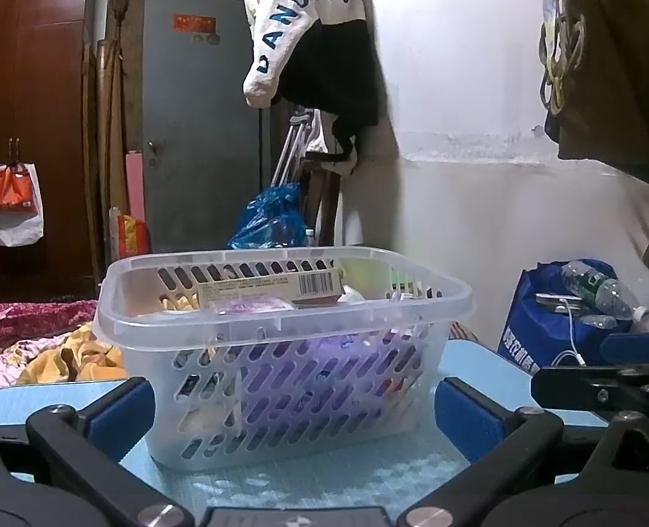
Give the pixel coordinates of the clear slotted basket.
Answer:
(281, 370)

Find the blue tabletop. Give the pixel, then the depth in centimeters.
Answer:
(325, 481), 30.6 centimeters

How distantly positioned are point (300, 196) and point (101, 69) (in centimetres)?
154.1

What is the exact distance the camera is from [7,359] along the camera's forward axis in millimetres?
912

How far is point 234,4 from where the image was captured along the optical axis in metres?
2.51

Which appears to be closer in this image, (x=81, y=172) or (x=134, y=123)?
(x=81, y=172)

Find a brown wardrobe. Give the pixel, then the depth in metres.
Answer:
(19, 91), 1.859 metres

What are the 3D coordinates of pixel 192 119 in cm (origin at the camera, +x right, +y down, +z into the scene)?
(-78.8, -87.6, 257.9)

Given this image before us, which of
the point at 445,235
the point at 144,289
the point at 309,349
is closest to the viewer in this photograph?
the point at 309,349

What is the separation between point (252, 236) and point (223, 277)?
1313mm

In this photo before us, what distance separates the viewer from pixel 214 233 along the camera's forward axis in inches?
110.03

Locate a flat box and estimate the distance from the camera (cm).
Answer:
[269,286], 37.3 cm

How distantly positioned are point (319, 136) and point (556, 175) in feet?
3.08

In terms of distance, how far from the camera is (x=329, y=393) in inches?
12.77

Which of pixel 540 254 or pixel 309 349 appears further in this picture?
pixel 540 254

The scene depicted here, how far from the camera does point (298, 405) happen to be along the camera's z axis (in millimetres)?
318

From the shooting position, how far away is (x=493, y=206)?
105.2 cm

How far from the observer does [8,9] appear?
5.574 feet

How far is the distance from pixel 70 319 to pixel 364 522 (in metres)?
1.30

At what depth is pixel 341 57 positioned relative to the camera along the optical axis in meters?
1.39

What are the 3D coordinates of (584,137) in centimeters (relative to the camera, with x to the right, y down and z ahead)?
(38.1, -18.5, 57.0)

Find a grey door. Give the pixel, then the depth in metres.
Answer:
(201,121), 2.608 metres
